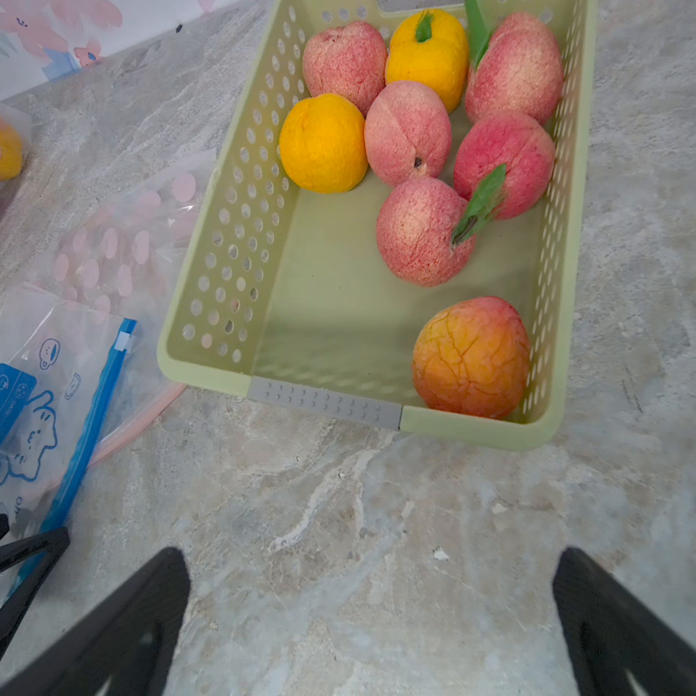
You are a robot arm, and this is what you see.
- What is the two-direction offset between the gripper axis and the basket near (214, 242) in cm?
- Left: 10.6 centimetres and up: 3.2 centimetres.
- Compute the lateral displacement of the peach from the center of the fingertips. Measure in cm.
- Right: 5.1 centimetres.
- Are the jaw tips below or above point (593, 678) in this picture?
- Above.
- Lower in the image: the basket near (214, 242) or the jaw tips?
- The jaw tips.
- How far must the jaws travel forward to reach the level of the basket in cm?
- 19.3 centimetres.
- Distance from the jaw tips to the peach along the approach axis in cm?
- 12.2 centimetres.
